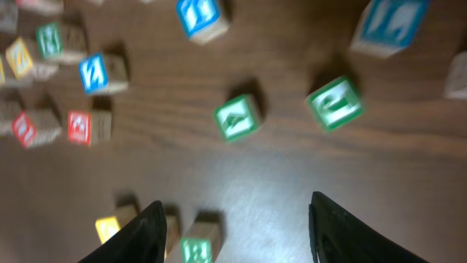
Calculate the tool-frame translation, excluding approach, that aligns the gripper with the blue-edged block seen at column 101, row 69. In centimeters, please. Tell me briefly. Go 12.4 centimeters left and 3.2 centimeters up.
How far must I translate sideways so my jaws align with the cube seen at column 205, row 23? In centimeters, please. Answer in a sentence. To line the gripper up with the cube seen at column 205, row 23, it needs to move 2.1 centimeters left.
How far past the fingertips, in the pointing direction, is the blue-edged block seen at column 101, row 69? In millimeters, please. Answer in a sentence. The remaining forward travel before the fingers are even with the blue-edged block seen at column 101, row 69 is 154 millimeters.
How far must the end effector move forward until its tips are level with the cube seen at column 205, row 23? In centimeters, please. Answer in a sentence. To be level with the cube seen at column 205, row 23, the gripper must still advance 13.4 centimeters.
